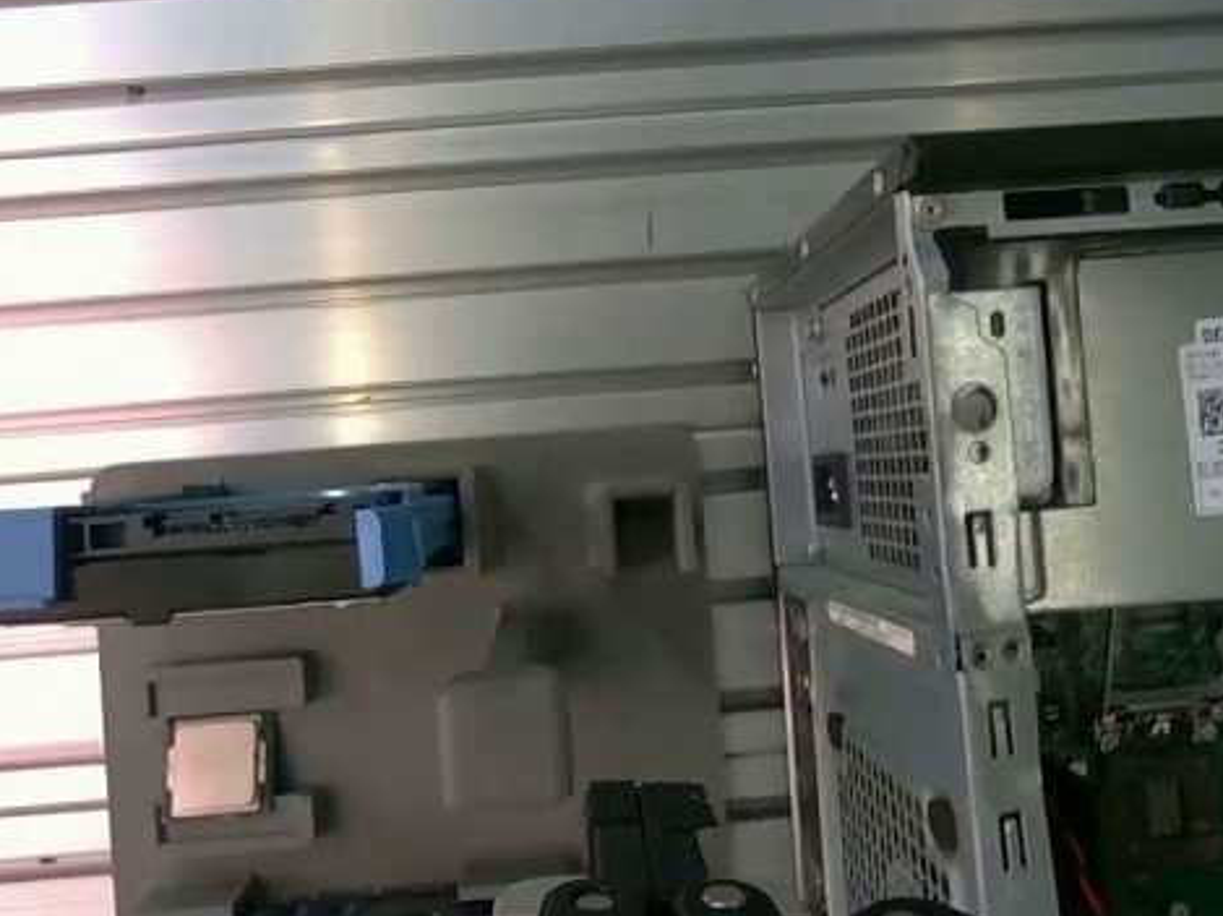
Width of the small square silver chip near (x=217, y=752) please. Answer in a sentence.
The physical width of the small square silver chip near (x=217, y=752) comes out to 3.4 cm.
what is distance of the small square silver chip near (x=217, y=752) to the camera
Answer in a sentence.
The camera is separated from the small square silver chip near (x=217, y=752) by 35.5 cm.
